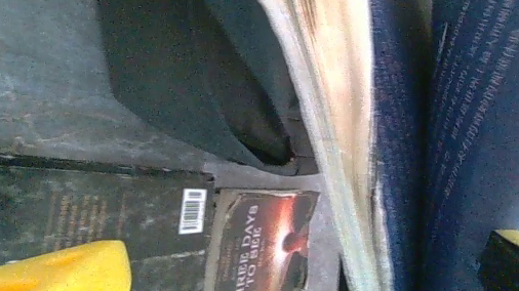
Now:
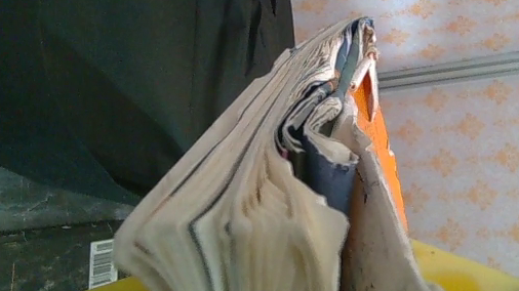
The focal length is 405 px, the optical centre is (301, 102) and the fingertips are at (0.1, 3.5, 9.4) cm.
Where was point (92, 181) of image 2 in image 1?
[196, 126]
